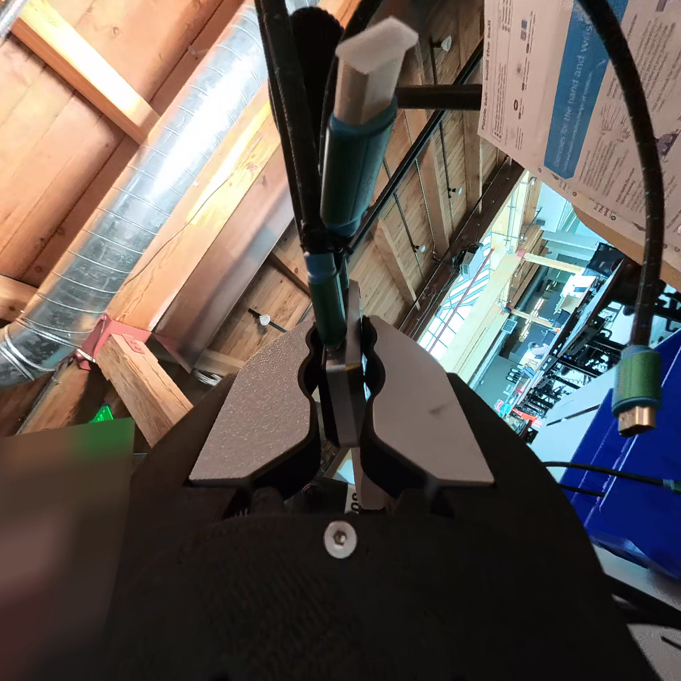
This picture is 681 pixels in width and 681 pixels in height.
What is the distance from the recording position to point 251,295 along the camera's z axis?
3.037 meters

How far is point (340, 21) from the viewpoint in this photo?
6.291ft

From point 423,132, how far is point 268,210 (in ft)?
8.073

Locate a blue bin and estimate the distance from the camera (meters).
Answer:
[626, 497], 0.313 meters

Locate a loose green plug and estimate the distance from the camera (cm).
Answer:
(635, 390), 10.0 cm

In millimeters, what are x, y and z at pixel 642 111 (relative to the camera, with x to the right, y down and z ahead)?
(132, -100, 125)

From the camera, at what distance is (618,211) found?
336 millimetres

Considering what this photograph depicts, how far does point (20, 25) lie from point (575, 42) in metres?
2.087

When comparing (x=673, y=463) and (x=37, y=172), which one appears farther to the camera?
(x=37, y=172)

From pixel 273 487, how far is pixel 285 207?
226.6 cm

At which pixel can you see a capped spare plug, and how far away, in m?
(359,110), 0.061 m

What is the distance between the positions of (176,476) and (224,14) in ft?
9.661

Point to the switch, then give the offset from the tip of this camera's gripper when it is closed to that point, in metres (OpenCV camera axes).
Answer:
(344, 387), offset (0.001, 0.025, -0.038)

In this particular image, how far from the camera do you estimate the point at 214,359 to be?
8.930 ft

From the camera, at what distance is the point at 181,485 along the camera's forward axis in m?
0.062

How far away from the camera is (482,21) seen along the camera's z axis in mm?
3440

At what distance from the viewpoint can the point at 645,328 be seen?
0.119 meters

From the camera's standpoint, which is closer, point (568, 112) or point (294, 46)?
point (294, 46)

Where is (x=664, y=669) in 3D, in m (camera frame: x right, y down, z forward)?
(0.317, 0.323, 0.280)

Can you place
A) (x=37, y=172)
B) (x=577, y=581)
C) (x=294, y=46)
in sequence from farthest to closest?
(x=37, y=172) > (x=294, y=46) > (x=577, y=581)

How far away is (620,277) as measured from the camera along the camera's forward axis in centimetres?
285.5
